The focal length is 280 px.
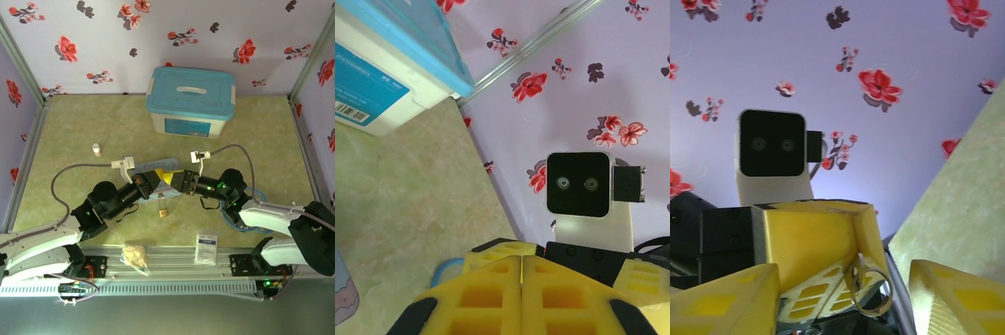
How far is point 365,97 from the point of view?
37.9 cm

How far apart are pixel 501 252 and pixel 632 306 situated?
0.289 ft

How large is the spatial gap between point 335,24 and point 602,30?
27.01 inches

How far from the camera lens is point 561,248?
167 mm

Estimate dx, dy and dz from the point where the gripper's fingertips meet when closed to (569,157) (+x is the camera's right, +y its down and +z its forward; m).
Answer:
(0.036, -0.036, 0.078)

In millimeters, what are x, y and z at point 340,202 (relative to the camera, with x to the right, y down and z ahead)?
(-197, 42, 344)

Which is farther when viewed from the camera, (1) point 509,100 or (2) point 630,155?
(1) point 509,100

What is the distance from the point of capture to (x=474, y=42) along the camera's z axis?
729 mm

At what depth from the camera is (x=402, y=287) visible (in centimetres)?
34.9

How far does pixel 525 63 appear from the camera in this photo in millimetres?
834

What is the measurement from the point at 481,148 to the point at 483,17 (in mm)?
366

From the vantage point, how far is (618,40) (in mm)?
722

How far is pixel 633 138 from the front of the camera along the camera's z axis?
26.56 inches

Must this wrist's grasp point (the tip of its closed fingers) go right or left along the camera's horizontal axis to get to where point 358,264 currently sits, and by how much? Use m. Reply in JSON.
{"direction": "left", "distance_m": 0.170}

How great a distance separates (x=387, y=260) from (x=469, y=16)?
570mm

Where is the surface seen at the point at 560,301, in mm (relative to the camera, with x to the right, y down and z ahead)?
(15, 35, 72)

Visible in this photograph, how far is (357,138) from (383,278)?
21.4 cm

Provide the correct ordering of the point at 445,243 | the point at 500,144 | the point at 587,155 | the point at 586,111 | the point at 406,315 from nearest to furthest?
the point at 406,315, the point at 587,155, the point at 445,243, the point at 586,111, the point at 500,144

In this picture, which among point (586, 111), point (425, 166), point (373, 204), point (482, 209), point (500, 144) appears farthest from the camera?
point (500, 144)

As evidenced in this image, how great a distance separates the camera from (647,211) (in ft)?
2.093

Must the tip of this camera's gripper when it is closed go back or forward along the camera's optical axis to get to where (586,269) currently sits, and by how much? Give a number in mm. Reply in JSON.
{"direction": "forward", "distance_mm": 61}

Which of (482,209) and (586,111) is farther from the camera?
(586,111)

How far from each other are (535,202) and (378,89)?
20.02 inches

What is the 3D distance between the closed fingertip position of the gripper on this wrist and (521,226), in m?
0.691

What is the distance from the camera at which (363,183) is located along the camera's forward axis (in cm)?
38.9

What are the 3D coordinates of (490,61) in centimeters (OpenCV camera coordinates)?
(-3.4, -31.6, 82.1)

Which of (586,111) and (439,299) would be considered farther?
(586,111)
